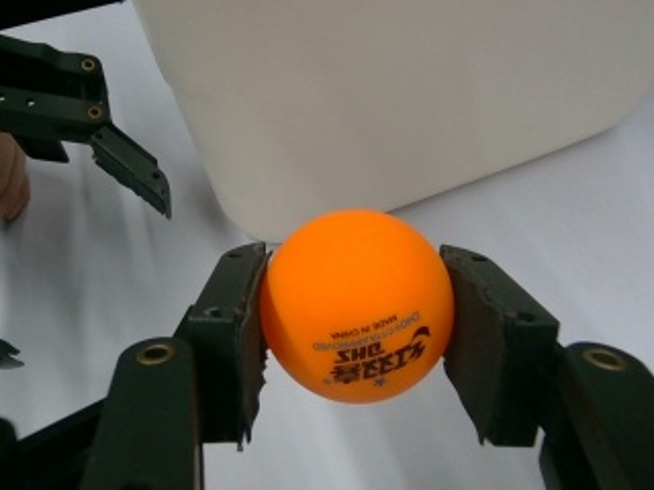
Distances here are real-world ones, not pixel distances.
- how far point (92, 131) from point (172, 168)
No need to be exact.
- around 9 centimeters
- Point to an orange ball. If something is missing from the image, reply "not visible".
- (356, 307)
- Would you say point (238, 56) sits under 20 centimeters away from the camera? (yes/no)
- yes
